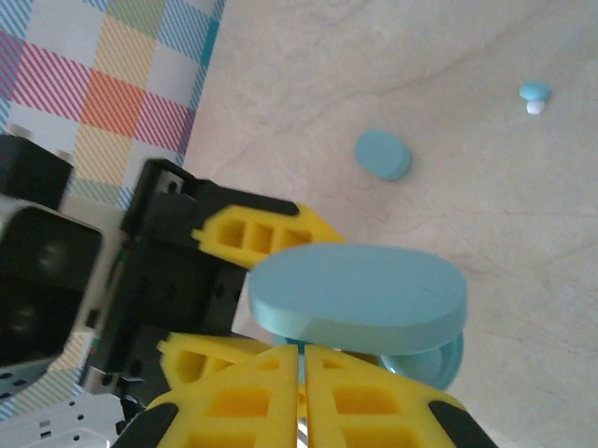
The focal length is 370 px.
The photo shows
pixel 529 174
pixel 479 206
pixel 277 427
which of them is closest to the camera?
pixel 277 427

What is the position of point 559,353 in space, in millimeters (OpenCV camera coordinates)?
(193, 94, 266)

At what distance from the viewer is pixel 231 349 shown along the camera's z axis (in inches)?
4.85

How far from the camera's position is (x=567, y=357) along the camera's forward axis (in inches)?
10.33

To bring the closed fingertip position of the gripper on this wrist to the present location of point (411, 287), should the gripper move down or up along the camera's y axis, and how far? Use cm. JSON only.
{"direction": "up", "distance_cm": 1.8}

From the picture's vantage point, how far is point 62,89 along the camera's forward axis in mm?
556

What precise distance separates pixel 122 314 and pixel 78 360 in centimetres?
66.2

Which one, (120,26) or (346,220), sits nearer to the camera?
(346,220)

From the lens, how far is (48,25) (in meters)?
0.526

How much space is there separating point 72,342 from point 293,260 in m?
0.697

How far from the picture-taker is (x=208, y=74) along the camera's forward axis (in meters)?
0.644

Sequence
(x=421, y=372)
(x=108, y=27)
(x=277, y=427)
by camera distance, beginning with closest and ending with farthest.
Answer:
(x=277, y=427), (x=421, y=372), (x=108, y=27)

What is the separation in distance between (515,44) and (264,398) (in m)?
0.365

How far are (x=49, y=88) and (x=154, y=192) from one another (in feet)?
1.746

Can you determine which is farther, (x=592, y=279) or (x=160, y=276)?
(x=592, y=279)

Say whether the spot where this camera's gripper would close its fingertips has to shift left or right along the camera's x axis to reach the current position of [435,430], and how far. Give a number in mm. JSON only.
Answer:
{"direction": "right", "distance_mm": 20}

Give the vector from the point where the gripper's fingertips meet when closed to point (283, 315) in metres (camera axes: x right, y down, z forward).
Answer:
(-0.004, -0.012, 0.003)

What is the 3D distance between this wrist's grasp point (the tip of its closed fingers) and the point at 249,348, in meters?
0.044

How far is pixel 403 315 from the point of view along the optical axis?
8.9cm

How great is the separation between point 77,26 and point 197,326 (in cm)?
59.2

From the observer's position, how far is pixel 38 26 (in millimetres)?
519

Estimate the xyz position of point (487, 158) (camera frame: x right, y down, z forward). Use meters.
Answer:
(0.167, -0.058, 0.317)

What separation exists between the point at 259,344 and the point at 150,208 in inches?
2.72

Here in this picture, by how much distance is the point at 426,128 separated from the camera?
0.358 m

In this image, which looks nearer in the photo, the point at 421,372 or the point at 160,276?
the point at 421,372

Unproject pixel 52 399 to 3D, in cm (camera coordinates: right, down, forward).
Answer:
(-43.0, 31.1, 64.7)

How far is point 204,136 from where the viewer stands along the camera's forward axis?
62.7 cm
